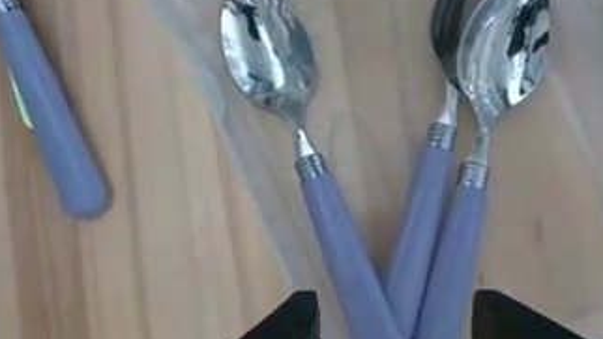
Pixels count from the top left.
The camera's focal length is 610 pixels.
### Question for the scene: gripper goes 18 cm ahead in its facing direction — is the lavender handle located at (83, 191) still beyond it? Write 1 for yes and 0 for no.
0

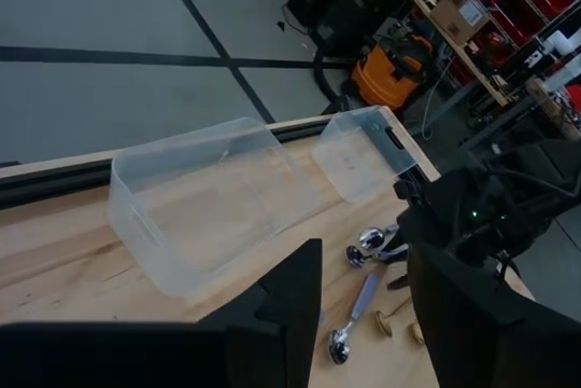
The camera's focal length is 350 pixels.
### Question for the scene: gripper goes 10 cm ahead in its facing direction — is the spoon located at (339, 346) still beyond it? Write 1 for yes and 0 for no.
1

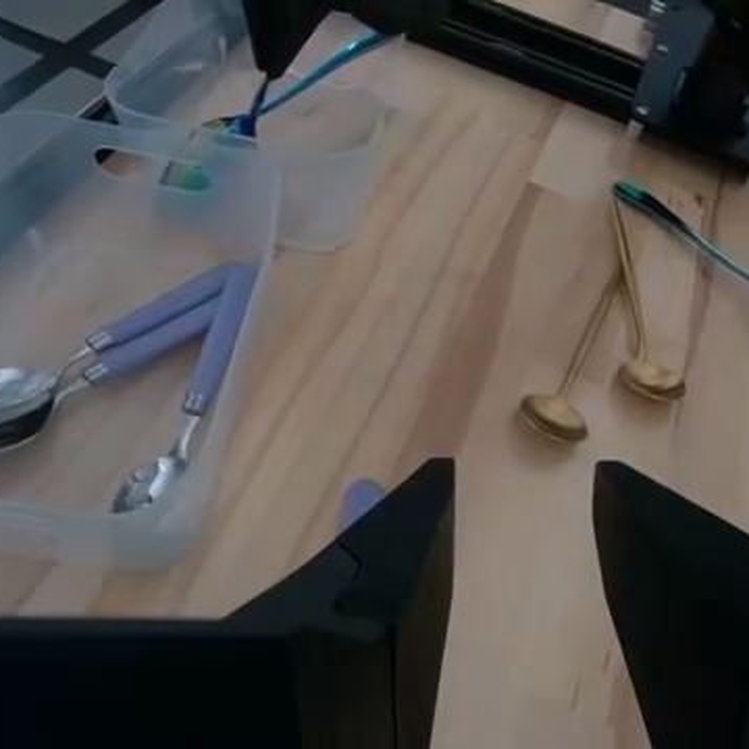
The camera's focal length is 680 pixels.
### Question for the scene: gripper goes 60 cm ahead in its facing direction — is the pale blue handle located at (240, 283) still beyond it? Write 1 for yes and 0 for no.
0

